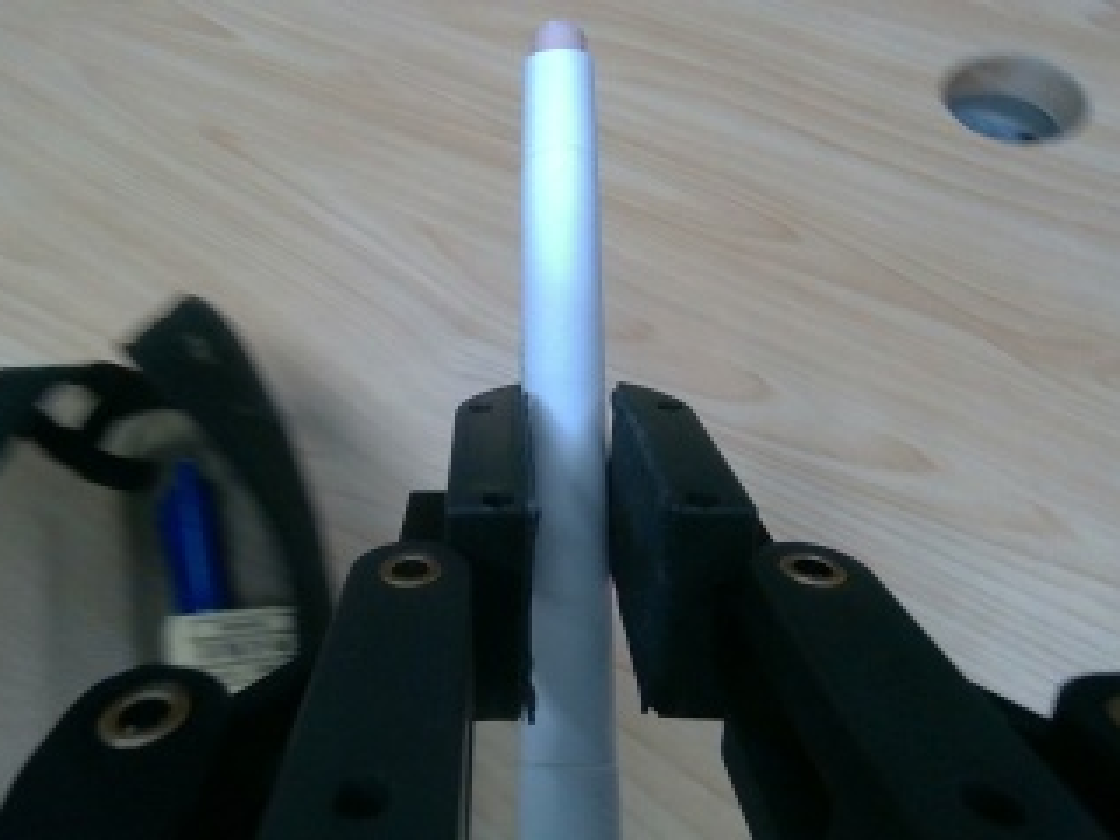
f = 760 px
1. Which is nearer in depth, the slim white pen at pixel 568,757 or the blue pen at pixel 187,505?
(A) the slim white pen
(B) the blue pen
A
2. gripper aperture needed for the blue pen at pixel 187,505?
2 cm.
